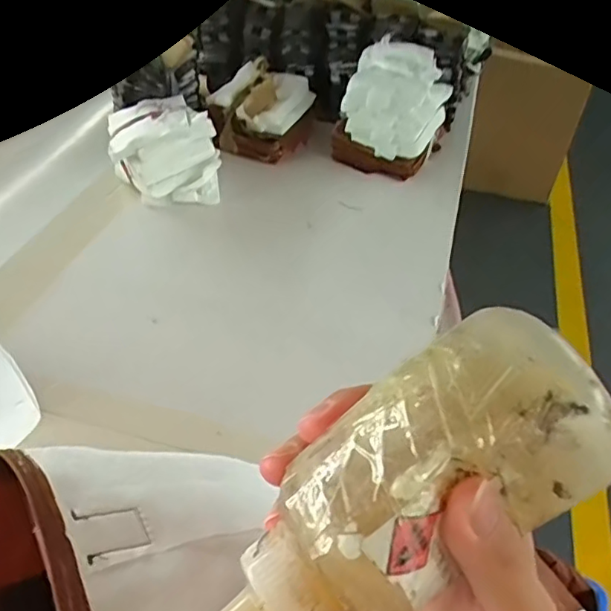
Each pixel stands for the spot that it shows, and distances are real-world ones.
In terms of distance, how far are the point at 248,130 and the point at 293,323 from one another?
1.183 ft

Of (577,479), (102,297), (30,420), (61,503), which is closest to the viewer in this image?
(577,479)

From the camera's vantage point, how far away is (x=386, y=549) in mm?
157

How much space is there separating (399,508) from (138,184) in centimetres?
70.9

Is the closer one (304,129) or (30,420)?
(30,420)

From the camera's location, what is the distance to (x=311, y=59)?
921 millimetres

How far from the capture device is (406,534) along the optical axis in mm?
158

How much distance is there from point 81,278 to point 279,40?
50.1 centimetres

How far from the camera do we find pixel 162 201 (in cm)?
78.2

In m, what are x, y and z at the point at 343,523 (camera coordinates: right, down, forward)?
(0.010, 0.058, 0.158)

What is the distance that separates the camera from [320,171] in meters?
0.881

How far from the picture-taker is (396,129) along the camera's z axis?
82.5cm

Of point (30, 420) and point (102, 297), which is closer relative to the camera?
point (30, 420)

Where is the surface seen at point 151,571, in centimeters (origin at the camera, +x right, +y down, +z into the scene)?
(-5.4, 9.4, 20.8)

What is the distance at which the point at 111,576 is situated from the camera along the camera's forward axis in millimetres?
199

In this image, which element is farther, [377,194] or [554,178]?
[554,178]

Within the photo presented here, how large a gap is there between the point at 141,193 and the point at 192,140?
10.7cm

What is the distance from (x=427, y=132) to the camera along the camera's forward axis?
851mm

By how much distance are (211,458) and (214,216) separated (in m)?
0.520

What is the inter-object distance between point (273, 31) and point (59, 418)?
0.678 meters

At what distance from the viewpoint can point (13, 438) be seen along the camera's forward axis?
50.0cm

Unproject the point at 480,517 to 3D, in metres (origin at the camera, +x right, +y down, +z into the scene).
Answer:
(0.048, 0.059, 0.164)

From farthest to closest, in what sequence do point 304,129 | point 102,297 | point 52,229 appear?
point 304,129 → point 52,229 → point 102,297
